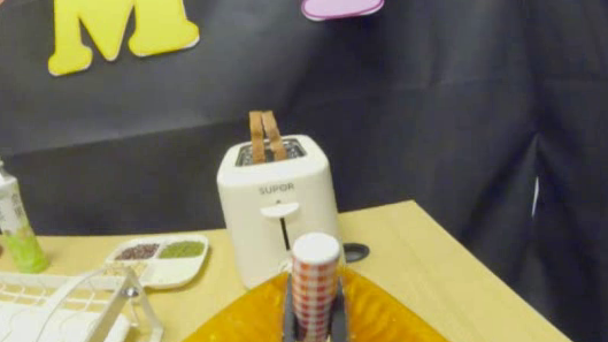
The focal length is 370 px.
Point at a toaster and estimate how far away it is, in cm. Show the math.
Position in the image: (277, 196)
Edge pixels: (224, 220), (333, 196)
Span in pixels = sqrt((333 - 224)^2 + (220 - 196)^2) = 112 px
Actual span ≈ 11.7 cm
Distance = focal length * actual span / span in pixels = 370 * 11.7 / 112 = 38.7 cm
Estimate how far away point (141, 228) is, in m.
0.681
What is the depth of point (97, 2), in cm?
63.8
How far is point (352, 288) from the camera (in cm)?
11.8
